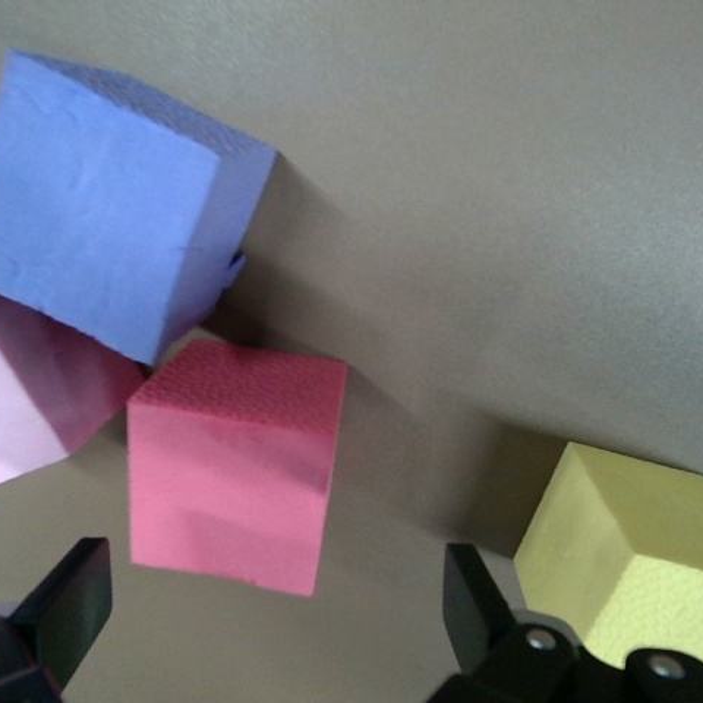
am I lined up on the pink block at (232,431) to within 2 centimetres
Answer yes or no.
No.
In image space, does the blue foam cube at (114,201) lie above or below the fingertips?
Above.
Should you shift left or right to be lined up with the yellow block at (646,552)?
Right.
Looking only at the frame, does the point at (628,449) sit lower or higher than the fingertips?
Higher.
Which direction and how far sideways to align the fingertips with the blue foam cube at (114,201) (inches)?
Left: 1.6 inches.
